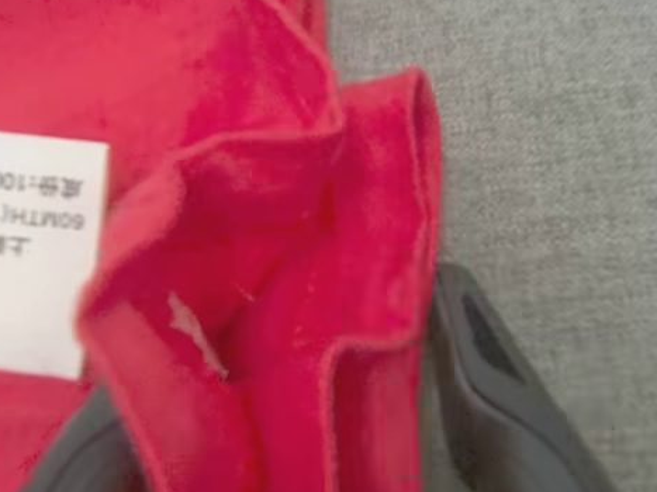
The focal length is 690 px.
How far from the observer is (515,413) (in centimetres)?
7.7

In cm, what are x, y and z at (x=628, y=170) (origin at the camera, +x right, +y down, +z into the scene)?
(4.5, -1.1, 10.3)

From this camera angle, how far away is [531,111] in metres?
0.112

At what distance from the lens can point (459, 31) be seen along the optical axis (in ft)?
0.407

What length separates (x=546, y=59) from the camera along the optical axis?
11.7 centimetres

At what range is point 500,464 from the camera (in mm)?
74

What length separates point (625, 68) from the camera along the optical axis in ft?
0.370

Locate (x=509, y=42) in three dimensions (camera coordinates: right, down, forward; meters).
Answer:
(0.031, -0.035, 0.120)

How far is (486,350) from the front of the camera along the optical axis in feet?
0.279

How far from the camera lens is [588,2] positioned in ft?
0.400

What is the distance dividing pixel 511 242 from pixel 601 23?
46 mm

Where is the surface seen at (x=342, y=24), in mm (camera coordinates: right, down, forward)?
(2, -42, 131)

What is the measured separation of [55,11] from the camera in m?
0.130
